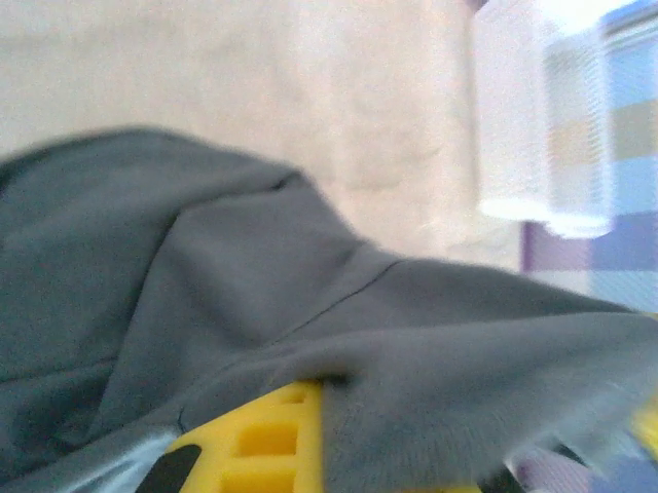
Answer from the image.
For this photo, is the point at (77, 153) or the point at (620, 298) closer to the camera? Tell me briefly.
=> The point at (77, 153) is nearer the lens.
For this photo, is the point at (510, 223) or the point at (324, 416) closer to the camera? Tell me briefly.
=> The point at (324, 416) is nearer the lens.
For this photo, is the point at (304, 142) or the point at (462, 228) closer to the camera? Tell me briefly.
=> The point at (304, 142) is nearer the lens.
